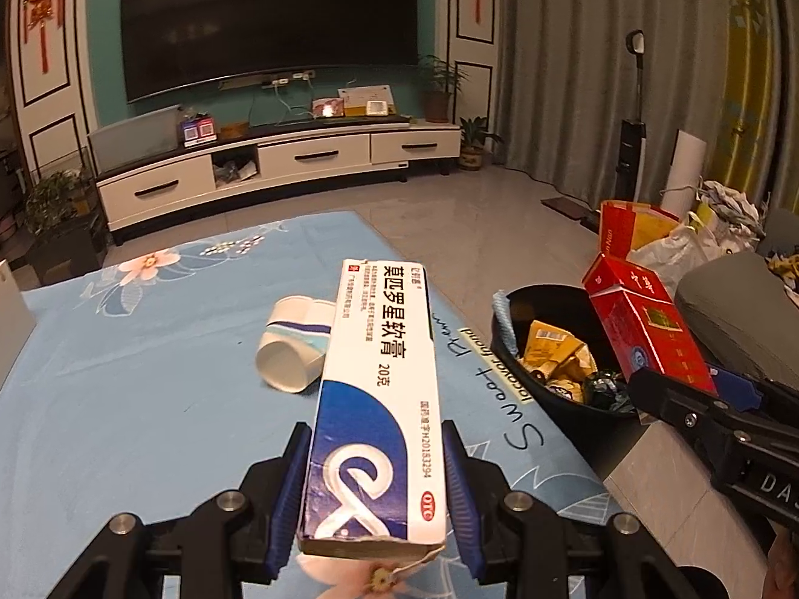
Query: Okay, the white box at (376, 467) versus the white paper cup: which one's closer to the camera?
(a) the white box
(b) the white paper cup
Result: (a)
Query: How far is the red box at (648, 333) from me, looking through this camera?
(a) 3 inches
(b) 23 inches
(c) 11 inches
(d) 5 inches
Result: (d)
Query: Does the white box at (376, 467) measure wider than 1 inch across?
(a) Yes
(b) No
Result: (a)
Query: What's the as-the-crow-flies distance from the red box at (648, 333) to the white box at (376, 467)?
(a) 3 inches
(b) 16 inches
(c) 9 inches
(d) 5 inches
Result: (d)
